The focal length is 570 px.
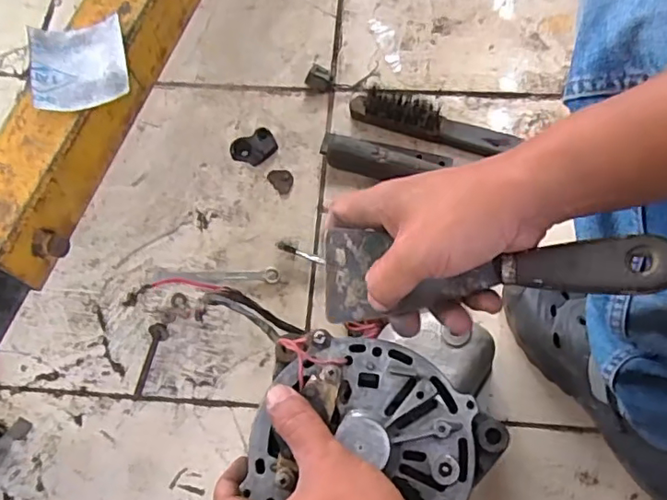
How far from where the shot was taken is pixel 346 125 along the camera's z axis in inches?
28.49

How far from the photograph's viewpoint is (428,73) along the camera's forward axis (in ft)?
2.446

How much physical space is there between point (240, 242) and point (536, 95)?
1.373 ft

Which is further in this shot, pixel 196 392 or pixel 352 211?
pixel 196 392

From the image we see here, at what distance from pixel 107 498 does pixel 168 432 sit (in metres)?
0.082

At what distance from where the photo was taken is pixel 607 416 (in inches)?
20.15

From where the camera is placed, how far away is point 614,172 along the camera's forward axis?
0.273 meters

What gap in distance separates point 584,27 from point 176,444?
1.686 ft

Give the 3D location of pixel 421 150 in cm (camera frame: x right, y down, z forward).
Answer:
(10.7, -12.1, 69.0)

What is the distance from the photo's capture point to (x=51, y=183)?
0.516m

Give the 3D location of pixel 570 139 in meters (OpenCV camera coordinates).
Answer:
(0.115, -0.054, 0.274)

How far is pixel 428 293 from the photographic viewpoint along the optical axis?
334 millimetres

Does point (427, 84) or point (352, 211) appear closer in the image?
point (352, 211)

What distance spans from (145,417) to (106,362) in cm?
7.5

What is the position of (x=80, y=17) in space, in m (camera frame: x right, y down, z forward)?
(-0.253, -0.233, 0.580)

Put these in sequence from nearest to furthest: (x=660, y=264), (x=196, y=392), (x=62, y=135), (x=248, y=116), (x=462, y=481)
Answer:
(x=660, y=264) < (x=462, y=481) < (x=62, y=135) < (x=196, y=392) < (x=248, y=116)

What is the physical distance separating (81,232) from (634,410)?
59.6cm

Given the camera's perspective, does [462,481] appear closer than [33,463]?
Yes

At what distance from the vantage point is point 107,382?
0.605 meters

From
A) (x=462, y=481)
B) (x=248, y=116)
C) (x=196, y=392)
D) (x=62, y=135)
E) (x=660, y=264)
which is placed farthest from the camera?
(x=248, y=116)

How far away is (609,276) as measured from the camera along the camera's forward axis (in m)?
0.291

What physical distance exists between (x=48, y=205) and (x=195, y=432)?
10.31 inches

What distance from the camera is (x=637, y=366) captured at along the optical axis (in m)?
0.425
